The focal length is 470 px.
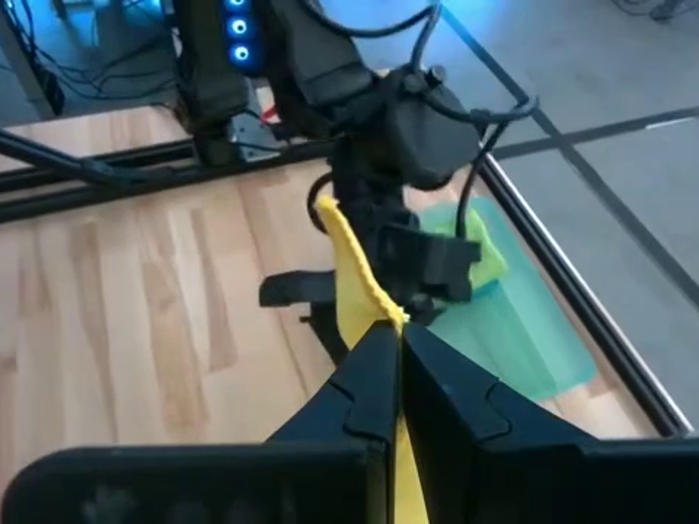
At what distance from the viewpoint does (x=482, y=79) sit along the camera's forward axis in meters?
2.371

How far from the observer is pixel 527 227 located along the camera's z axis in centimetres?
64.6

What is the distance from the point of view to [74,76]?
183.4cm

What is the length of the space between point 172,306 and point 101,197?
200mm

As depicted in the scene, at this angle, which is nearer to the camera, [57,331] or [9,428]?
[9,428]

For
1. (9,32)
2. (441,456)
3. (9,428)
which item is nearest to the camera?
(441,456)

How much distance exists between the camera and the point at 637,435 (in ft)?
1.641

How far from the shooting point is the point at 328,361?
532mm

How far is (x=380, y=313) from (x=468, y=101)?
2352 millimetres

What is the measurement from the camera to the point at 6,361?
508 mm

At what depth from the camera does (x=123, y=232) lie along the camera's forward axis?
61.3 cm

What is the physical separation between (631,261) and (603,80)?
47.81 inches

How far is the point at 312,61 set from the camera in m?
0.354

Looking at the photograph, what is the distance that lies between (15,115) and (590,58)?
275.4cm

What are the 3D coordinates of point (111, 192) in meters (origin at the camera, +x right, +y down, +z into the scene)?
(-0.316, -0.092, 0.636)

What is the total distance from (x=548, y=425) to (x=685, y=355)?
1.851m

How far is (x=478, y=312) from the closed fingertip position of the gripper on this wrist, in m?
0.496

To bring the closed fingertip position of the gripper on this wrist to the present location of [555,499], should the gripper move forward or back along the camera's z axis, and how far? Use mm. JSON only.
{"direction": "back", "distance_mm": 67}

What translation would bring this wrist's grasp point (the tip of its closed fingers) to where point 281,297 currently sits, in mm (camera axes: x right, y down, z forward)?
(-58, 5, 206)

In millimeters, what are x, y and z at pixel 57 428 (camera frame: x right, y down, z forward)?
(-288, 165, 473)

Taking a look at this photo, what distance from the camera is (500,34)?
2.655 meters

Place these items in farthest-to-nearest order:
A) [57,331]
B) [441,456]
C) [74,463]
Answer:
[57,331] → [441,456] → [74,463]

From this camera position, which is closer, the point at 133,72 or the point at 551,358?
the point at 551,358

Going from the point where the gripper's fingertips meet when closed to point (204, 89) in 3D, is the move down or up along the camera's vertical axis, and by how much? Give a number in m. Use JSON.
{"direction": "up", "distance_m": 0.217}

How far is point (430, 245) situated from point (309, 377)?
25.5 centimetres

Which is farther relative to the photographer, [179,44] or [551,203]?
[551,203]

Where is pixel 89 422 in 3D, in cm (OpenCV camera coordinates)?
(-25.9, 16.1, 47.8)
